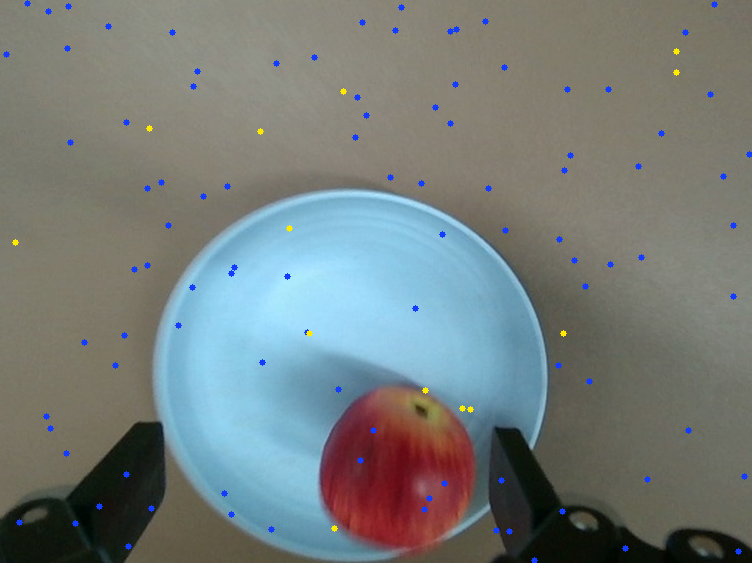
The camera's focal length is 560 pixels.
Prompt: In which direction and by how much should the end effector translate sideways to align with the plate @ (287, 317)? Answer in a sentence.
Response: It's 1.2 in left.

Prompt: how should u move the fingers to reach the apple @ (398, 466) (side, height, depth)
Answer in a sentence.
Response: The move is 1.0 in right, 1.7 in down and 3.1 in forward.

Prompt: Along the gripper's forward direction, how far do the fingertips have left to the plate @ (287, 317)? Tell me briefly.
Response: Around 5.2 in to go.

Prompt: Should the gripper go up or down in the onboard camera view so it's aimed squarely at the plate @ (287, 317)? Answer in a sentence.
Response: Go up.

